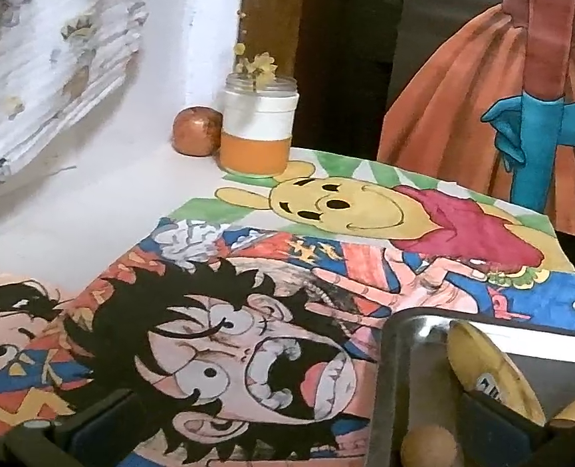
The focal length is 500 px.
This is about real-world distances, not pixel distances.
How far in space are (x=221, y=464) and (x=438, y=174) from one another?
0.690 m

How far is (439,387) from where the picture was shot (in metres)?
0.263

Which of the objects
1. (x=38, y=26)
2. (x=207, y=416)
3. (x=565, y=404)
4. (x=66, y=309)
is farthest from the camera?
(x=38, y=26)

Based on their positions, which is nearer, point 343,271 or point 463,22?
point 343,271

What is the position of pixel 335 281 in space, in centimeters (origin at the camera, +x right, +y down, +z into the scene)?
(3.4, 3.5, 35.2)

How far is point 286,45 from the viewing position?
0.574m

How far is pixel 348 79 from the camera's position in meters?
0.780

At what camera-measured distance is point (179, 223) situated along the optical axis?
409 millimetres

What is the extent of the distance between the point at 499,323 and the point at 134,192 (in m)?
0.349

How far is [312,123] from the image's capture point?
73.2cm

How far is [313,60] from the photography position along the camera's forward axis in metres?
0.657

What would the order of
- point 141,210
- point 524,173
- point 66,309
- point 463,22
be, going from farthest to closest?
point 524,173 > point 463,22 > point 141,210 > point 66,309

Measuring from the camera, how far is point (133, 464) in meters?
0.192

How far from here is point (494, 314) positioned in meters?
0.325

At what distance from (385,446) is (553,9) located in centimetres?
71.8

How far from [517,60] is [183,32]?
499 mm

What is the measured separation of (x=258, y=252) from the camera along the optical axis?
37.9 centimetres

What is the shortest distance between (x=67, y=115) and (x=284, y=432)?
31.8 centimetres

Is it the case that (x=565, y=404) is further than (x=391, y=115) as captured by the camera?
No

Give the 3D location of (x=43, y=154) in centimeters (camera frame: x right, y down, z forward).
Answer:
(-21.9, -7.5, 40.3)

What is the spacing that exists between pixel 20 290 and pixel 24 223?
104 millimetres

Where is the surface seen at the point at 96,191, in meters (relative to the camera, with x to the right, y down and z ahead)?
(-0.187, -0.043, 0.459)

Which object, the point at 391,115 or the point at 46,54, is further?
the point at 391,115
